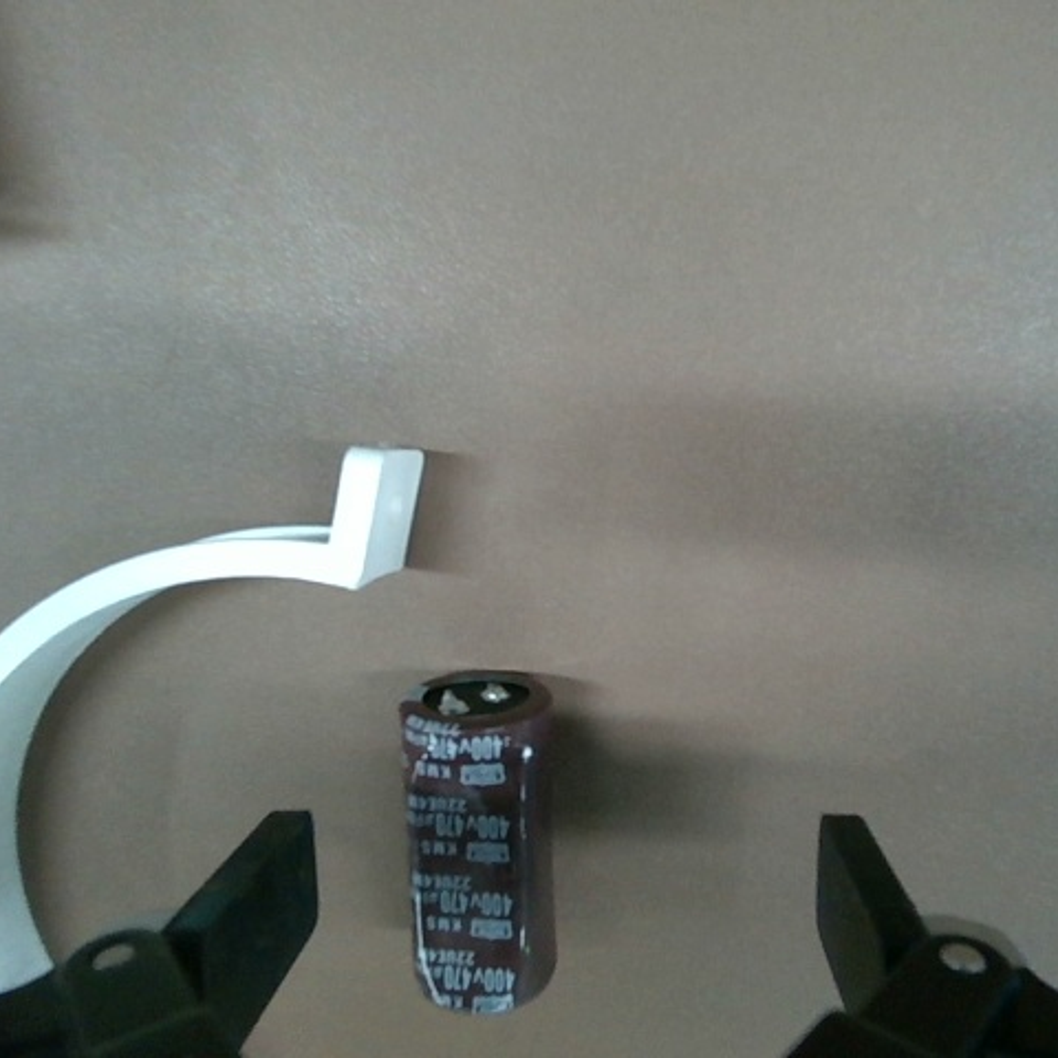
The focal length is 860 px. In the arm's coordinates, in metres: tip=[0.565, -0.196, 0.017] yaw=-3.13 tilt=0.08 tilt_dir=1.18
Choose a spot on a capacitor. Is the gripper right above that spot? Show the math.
Capacitor: at (477, 843)
Where the gripper would land: (576, 804)
Error right in the image ~ -0.017 m
Error up in the image ~ 0.006 m (as if seen from straight overhead; perspective puts the point's pixel below the landing spot)
Image right, in the arm's axes = (cos(yaw), sin(yaw)) = (cos(-3.13), sin(-3.13)) = (-1.000, -0.012)
Image up, in the arm's axes = (-sin(yaw), cos(yaw)) = (0.012, -1.000)
Move = error right * image right + error up * image up = -0.017 * (-1.000, -0.012) + 0.006 * (0.012, -1.000) = (0.017, -0.006) m
Target = tip + move = (0.565, -0.196) + (0.017, -0.006) = (0.582, -0.202) m
Distance to move = sqrt(0.017**2 + (-0.006)**2) = 0.018 m
Lined up (within 0.02 m)? 0.018 < 0.02, so yes
